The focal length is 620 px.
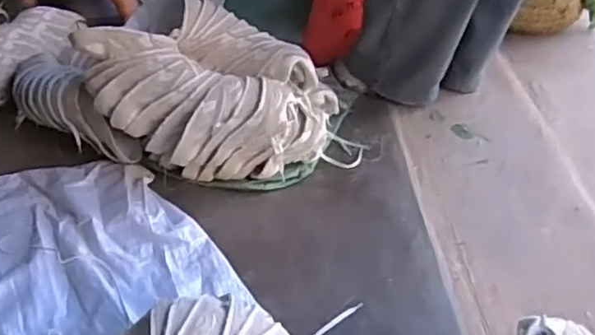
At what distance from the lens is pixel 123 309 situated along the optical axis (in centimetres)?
115.6

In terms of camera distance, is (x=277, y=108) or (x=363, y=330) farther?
(x=277, y=108)

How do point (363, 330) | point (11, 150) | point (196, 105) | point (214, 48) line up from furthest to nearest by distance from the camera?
1. point (11, 150)
2. point (214, 48)
3. point (196, 105)
4. point (363, 330)

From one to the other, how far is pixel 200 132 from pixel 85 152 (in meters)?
0.417

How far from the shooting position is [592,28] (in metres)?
2.176

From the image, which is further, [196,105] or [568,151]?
[568,151]

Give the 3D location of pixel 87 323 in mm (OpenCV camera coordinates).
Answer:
(-409, 304, 1154)

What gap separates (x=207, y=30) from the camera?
1474mm

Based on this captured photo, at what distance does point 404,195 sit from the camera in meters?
1.487

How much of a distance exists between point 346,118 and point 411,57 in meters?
0.223

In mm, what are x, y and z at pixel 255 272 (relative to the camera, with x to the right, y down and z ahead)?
(-93, 221, 1293)

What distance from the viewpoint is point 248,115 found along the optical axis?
131.5 cm

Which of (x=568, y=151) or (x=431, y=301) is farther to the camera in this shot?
(x=568, y=151)

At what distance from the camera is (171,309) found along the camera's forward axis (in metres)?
0.991

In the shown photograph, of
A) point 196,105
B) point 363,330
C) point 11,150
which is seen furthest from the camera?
point 11,150

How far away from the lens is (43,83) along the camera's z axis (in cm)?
161.0

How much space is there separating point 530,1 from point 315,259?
1.162 metres

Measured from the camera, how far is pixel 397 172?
1.547 metres

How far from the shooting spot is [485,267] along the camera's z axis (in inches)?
52.90

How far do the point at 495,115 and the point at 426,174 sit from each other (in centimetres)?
31.5

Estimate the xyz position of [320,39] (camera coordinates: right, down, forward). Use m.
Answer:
(0.058, -0.371, 1.861)

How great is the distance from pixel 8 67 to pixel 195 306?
3.624ft

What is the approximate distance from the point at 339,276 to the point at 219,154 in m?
0.382
